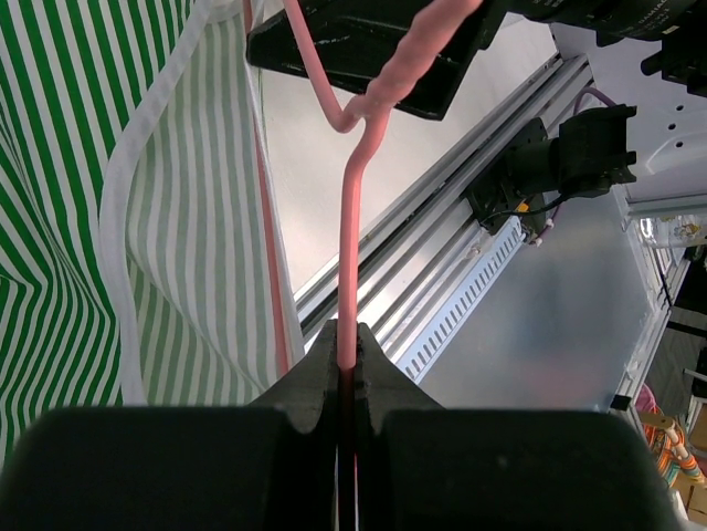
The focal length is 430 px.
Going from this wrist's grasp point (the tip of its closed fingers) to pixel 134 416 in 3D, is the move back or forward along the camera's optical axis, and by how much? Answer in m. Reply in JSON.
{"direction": "back", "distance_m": 0.116}

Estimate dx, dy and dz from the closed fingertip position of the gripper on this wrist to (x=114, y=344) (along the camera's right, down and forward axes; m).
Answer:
(-0.131, 0.022, 0.086)

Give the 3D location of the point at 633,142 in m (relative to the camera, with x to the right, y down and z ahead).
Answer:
(0.288, -0.132, 0.440)

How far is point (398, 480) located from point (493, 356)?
1.765ft

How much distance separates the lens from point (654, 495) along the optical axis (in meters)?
0.030

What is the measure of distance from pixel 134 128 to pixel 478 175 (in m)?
0.391

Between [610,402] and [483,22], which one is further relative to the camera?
[610,402]

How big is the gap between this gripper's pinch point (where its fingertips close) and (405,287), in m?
0.302

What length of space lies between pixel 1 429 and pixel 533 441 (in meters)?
0.313

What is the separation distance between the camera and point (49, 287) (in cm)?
24.2

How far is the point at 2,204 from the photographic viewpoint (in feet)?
0.738

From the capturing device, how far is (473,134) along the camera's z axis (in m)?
0.521

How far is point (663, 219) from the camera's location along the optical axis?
78.8 centimetres

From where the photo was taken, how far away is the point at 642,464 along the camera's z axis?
0.103 feet

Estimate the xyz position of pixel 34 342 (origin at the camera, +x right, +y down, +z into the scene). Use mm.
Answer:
(-186, 42, 246)

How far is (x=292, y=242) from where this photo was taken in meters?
0.366

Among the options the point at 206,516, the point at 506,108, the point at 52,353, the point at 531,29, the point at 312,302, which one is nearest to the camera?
the point at 206,516

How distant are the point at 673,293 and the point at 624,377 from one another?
0.309 meters

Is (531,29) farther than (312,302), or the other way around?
(531,29)

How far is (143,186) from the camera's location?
229 millimetres

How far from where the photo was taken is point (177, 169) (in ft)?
0.741

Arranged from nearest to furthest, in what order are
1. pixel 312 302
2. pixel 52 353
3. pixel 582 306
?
pixel 52 353
pixel 312 302
pixel 582 306

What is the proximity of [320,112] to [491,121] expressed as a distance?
0.862ft

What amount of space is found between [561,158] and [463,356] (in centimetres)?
24.9

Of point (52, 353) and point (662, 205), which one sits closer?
point (52, 353)

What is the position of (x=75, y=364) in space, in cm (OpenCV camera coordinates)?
(-15.9, 5.4, 24.2)

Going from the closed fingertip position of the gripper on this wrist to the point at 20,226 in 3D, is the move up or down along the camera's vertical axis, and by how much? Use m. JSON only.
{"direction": "up", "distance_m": 0.043}
